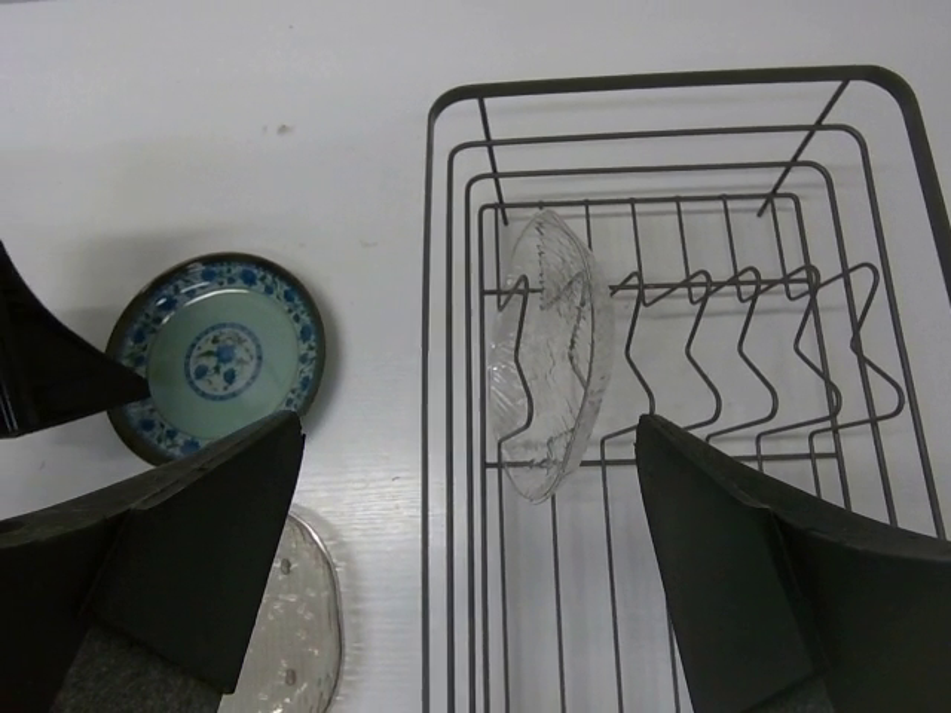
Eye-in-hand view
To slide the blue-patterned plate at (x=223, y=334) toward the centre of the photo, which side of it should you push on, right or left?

left

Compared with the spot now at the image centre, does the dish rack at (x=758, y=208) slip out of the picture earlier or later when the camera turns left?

earlier

